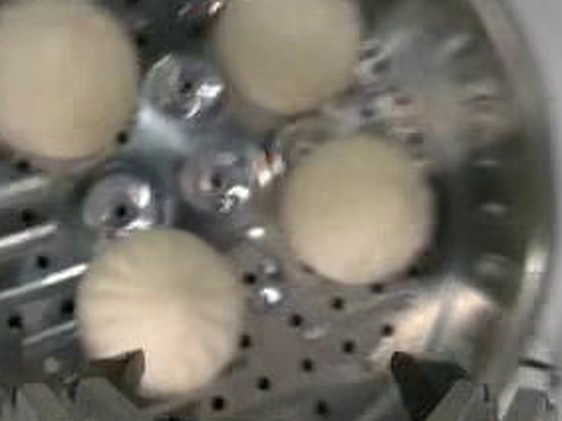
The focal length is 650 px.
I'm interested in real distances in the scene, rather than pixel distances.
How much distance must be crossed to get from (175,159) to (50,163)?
6.1cm

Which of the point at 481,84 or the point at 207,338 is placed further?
the point at 481,84

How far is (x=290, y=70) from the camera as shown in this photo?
323mm

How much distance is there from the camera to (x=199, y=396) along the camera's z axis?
0.315 metres

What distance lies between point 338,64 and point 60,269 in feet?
0.551

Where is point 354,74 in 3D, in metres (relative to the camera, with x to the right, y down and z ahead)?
(0.037, -0.069, 0.336)

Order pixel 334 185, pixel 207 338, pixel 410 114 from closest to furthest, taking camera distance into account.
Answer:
pixel 207 338, pixel 334 185, pixel 410 114

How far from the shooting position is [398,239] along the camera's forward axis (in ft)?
1.016

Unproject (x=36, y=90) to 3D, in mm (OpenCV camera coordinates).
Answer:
(-106, -52, 275)

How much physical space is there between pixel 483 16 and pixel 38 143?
21.6cm

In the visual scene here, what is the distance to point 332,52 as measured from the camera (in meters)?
0.323

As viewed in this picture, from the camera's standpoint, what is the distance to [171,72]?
1.088ft

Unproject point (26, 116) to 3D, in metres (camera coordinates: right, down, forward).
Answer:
(-0.111, -0.041, 0.277)

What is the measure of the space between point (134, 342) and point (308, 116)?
152 mm

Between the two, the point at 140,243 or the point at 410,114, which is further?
the point at 410,114

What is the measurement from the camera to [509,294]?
11.67 inches

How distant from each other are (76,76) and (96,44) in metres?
0.018

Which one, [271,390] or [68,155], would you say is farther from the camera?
[271,390]

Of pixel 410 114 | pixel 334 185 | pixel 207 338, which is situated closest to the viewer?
pixel 207 338

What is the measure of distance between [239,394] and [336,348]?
0.055 m

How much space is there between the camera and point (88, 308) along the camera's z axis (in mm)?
267

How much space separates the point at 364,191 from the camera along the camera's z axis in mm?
306

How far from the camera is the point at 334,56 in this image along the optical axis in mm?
324
